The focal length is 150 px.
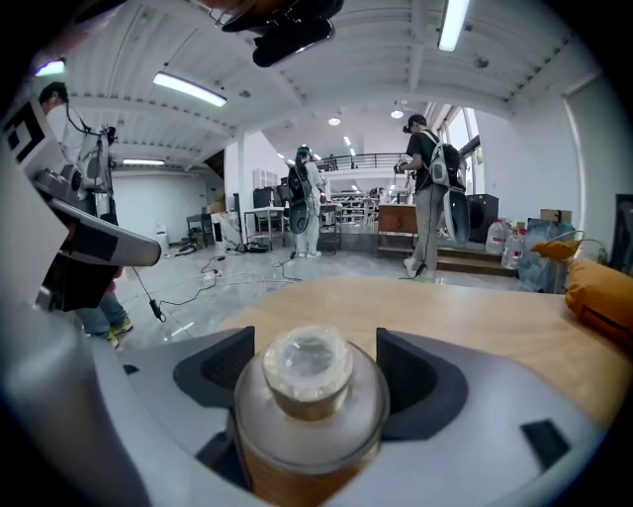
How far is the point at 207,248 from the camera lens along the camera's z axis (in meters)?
3.095

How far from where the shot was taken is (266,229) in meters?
3.178

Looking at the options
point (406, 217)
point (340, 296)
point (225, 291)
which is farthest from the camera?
point (406, 217)

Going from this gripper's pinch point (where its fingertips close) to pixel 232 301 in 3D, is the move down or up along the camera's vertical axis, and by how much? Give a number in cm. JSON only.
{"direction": "down", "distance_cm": 28.9}

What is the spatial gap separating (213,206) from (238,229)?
1088 millimetres

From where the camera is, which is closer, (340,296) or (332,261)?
(340,296)

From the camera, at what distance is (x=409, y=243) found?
6.669 feet

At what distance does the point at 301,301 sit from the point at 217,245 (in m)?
3.471

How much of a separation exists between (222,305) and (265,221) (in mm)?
2452

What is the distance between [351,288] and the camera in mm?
266

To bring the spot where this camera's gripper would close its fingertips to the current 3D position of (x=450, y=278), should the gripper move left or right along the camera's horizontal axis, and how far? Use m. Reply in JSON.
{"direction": "right", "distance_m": 1.395}

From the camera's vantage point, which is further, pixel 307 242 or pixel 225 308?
pixel 307 242

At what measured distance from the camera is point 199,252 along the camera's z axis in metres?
2.713

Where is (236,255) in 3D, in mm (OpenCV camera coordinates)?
(-1319, 10, 2291)

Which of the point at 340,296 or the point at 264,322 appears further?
the point at 340,296

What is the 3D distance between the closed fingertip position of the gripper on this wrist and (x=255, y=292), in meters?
1.179

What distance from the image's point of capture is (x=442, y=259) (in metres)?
1.522

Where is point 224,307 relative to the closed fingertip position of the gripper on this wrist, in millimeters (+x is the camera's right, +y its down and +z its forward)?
(-645, 311, 814)

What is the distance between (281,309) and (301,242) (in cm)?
191.0

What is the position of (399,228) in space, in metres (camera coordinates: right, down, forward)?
(1.067, -0.354, 1.794)

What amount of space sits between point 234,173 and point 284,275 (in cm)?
338.2

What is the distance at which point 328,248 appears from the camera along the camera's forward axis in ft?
8.099

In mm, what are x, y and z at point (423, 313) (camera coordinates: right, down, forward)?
(153, 83, 181)

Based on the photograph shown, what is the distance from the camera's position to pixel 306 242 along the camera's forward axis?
6.872 ft

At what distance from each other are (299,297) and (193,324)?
94.5 cm

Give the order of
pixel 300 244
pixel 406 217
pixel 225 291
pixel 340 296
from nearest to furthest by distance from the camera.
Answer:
1. pixel 340 296
2. pixel 225 291
3. pixel 406 217
4. pixel 300 244

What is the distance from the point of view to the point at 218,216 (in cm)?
271.0
